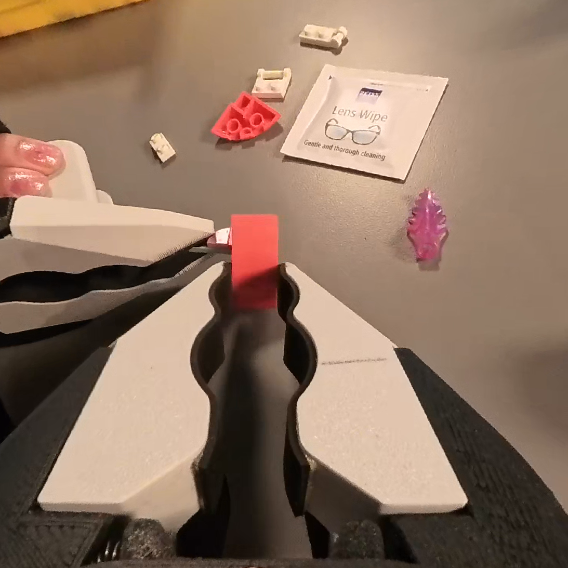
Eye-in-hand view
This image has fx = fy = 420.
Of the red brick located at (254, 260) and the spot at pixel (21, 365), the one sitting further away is the spot at pixel (21, 365).
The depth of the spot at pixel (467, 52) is 186 mm.
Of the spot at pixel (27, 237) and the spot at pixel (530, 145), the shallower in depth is the spot at pixel (27, 237).
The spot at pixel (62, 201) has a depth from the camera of 132 mm.
